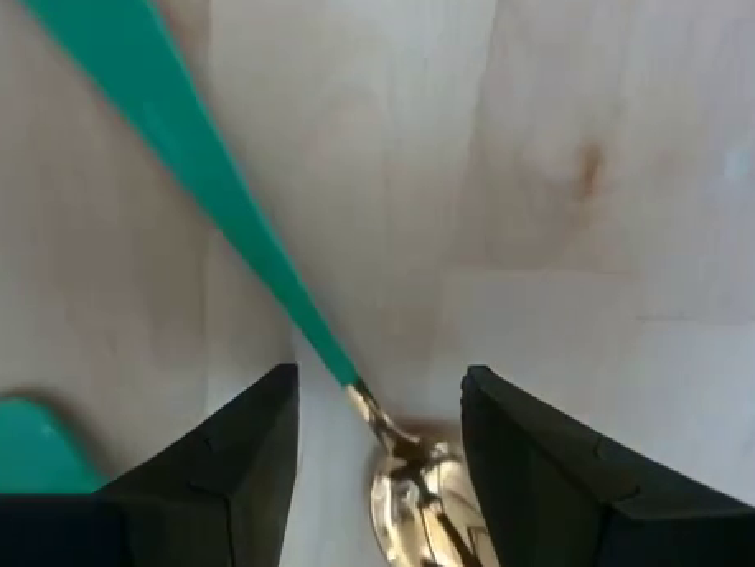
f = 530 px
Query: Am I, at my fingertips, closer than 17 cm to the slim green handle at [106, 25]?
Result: Yes
